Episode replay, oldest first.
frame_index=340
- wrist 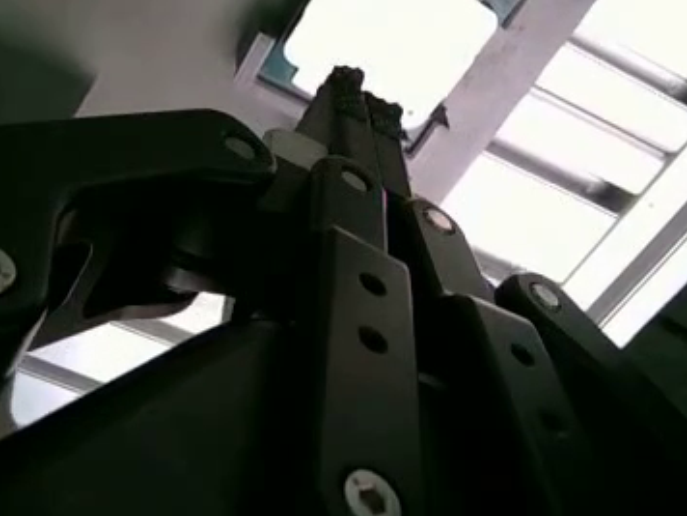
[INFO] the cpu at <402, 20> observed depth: 18.4 centimeters
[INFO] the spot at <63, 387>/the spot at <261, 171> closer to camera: The spot at <261, 171>
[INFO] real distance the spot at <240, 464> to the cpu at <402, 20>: 13.9 centimeters
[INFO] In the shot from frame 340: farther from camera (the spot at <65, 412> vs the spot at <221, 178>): The spot at <221, 178>
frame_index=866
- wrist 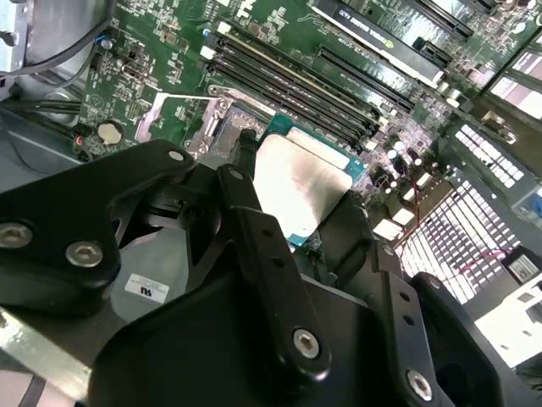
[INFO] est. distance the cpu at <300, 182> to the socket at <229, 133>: 16.4 centimeters
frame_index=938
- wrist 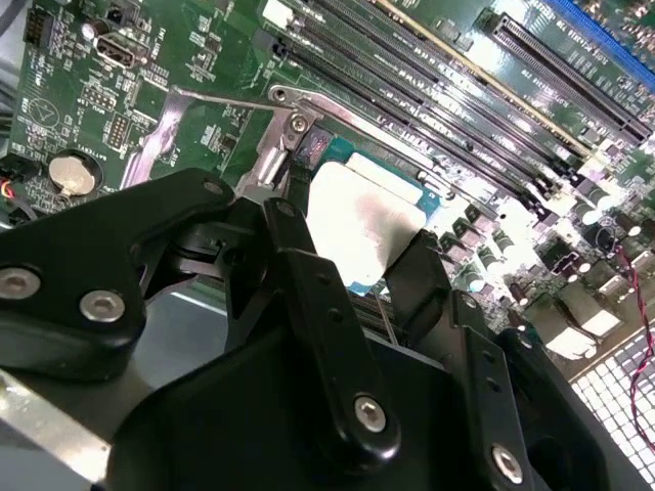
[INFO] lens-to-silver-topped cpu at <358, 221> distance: 14.4 centimeters
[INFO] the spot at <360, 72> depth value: 16.5 centimeters
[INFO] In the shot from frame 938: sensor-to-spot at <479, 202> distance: 20.2 centimeters
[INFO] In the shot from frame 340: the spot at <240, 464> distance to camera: 7.1 centimeters
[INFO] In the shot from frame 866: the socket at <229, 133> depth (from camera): 29.3 centimeters
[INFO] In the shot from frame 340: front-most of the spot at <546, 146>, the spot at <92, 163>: The spot at <92, 163>
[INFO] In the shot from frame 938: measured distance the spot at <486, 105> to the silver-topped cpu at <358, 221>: 8.2 centimeters
